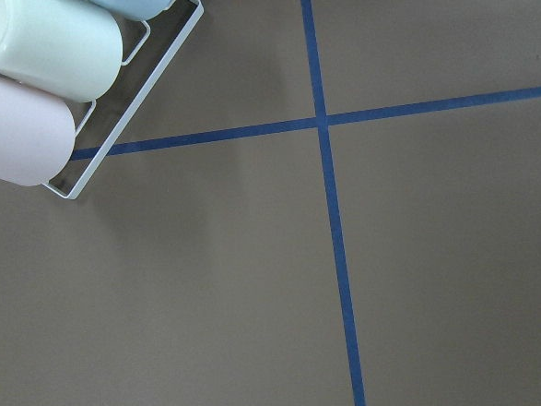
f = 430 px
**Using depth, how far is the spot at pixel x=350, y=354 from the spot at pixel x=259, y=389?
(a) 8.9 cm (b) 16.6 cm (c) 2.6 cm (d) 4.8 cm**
a

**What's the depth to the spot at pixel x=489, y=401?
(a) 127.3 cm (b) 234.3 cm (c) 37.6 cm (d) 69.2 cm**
c

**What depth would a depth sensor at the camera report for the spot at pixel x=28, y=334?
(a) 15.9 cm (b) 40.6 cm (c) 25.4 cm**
b

